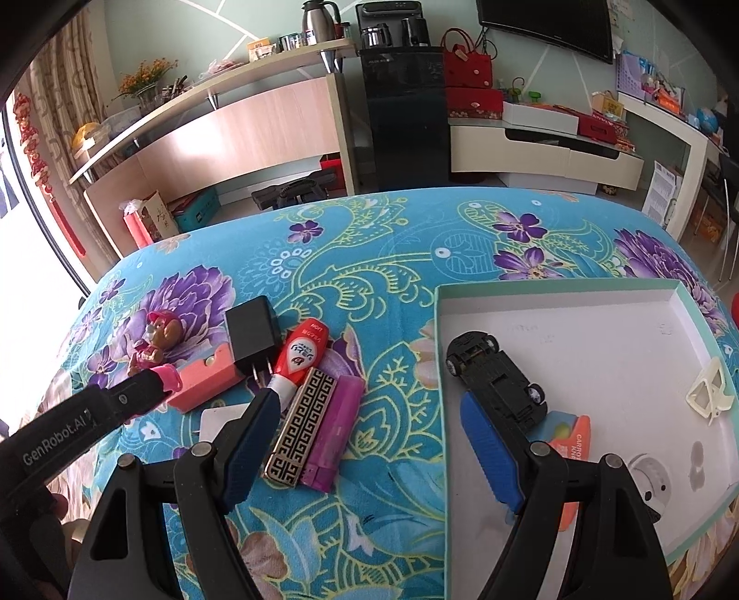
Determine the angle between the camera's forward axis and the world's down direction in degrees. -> 43 degrees
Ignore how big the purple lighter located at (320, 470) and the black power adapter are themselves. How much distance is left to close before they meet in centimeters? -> 5 cm
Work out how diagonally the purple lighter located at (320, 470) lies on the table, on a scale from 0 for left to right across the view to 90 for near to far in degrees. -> 74 degrees
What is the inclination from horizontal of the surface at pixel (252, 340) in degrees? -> 8 degrees
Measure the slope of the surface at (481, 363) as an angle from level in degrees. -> 7 degrees
